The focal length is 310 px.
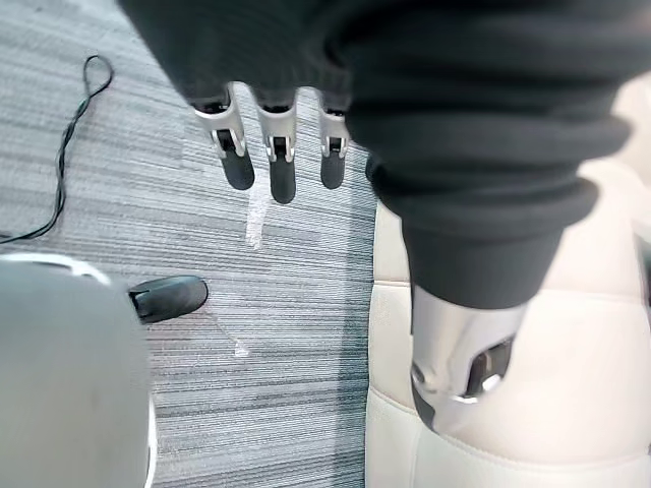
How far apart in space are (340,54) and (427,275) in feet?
0.162

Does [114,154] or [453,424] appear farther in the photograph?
[114,154]

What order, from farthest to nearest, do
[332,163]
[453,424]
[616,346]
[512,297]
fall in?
[616,346] > [332,163] > [453,424] > [512,297]

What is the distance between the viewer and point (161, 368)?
53.2 centimetres

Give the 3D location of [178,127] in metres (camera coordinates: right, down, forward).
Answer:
(-0.293, -0.234, 0.584)

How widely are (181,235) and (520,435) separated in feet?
1.929

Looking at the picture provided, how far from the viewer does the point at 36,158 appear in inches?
19.41

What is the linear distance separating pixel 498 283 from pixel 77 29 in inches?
30.71

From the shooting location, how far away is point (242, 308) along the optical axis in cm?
59.7

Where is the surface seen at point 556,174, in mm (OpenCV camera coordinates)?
(40, -14, 55)

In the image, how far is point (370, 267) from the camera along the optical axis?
0.722 meters

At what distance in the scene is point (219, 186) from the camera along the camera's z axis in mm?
604

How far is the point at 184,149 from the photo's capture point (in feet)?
1.916

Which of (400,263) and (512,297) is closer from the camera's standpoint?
(512,297)

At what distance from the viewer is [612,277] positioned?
15.42 inches

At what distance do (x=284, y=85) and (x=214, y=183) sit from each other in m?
0.573

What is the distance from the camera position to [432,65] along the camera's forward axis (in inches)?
1.90

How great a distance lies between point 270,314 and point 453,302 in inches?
22.76

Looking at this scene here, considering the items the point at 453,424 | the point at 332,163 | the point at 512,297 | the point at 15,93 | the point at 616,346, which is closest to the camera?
the point at 512,297

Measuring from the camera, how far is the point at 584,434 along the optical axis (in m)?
0.342

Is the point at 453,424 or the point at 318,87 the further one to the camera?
the point at 453,424

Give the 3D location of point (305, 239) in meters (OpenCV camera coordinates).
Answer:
(-0.061, -0.027, 0.665)

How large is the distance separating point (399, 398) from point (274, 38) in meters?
0.561
